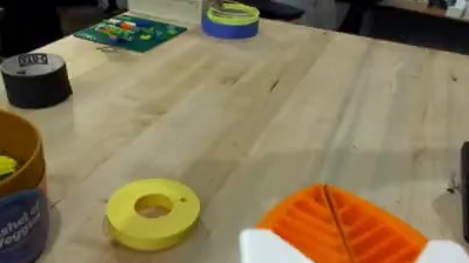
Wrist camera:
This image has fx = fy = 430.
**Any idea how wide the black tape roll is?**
approximately 3 inches

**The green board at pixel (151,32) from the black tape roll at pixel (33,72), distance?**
approximately 13 inches

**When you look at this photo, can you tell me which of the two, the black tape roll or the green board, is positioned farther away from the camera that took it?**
the green board

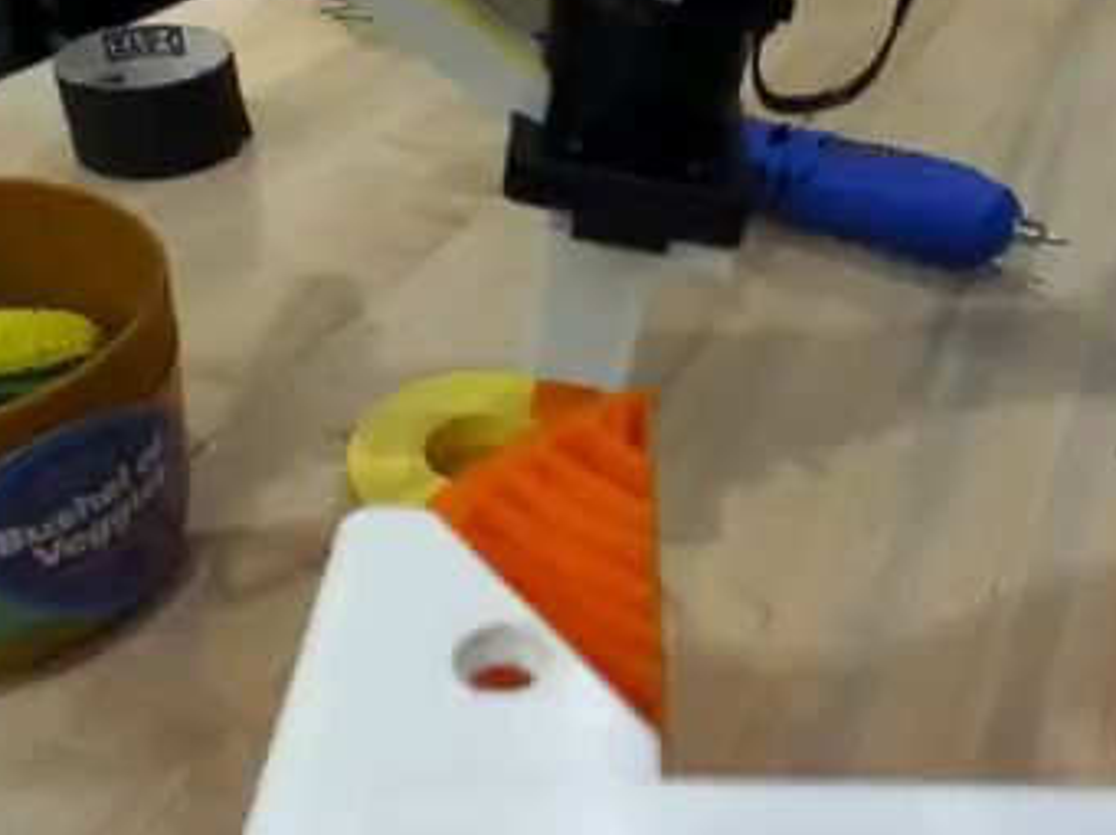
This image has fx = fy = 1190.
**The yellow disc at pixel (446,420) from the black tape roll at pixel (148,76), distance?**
approximately 11 inches

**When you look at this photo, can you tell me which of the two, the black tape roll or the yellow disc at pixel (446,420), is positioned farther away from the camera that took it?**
the black tape roll

